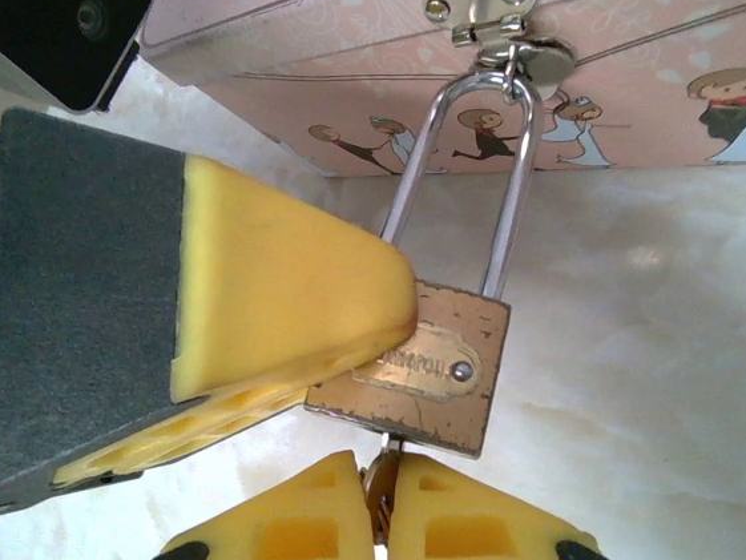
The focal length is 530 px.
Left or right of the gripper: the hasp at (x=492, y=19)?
right
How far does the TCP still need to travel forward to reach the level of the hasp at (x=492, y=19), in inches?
about 1.7 in
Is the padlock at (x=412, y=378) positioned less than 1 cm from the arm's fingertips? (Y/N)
N
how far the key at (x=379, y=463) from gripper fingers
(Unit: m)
about 0.009 m
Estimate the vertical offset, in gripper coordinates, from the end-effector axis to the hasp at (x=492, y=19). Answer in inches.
up by 3.0 in
